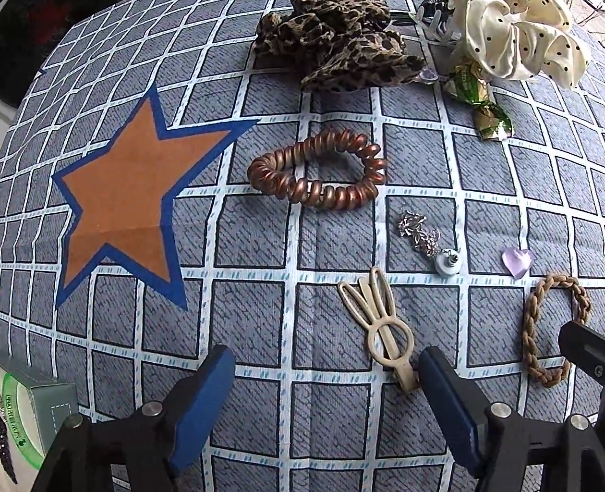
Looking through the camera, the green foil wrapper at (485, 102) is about 13.6 centimetres away.
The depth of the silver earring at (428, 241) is 12.6 centimetres.
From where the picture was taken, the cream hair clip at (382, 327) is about 11.8 centimetres away.
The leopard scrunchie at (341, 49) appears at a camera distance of 12.2 centimetres.
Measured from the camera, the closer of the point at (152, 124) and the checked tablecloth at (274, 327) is the checked tablecloth at (274, 327).
